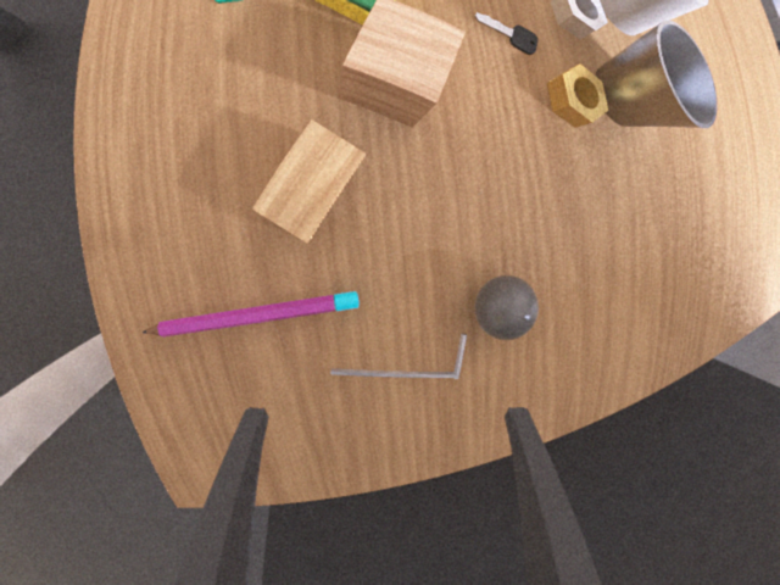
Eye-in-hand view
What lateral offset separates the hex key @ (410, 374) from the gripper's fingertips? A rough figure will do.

For the hex key @ (410, 374): 15 mm to the right.

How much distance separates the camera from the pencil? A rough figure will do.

The pencil sits about 186 mm away.

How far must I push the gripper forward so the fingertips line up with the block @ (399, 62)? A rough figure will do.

About 114 mm, forward only.

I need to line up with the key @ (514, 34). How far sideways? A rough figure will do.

89 mm to the right or so.

